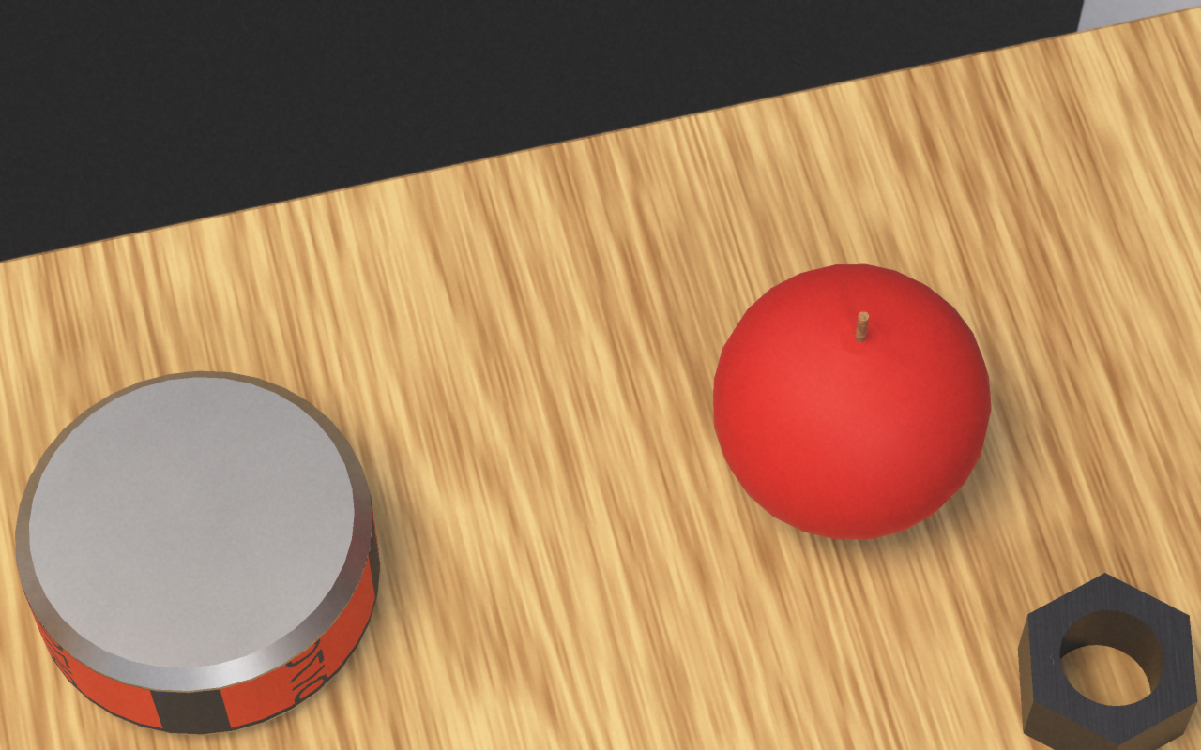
1. Find the depth of the can near (199, 552). No need to be exact.
~71 cm
2. How far does point (529, 194) lie from the point of view of this shot? No need to be exact.
~80 cm
3. Work out how far point (676, 357) is from the camera's viewpoint. No need to be exact.
~77 cm
4. Depth estimate for point (945, 223), please. No need to be exact.
~79 cm
5. How far would I have to move to get from the nut near (1122, 630) to point (250, 533) in a straight line? No need to be exact.
~21 cm
6. Quick one: depth of the nut near (1122, 630)? No need to be exact.
~72 cm
7. Please estimate how far the can near (199, 552) lies from point (529, 194). No need to be exact.
~15 cm
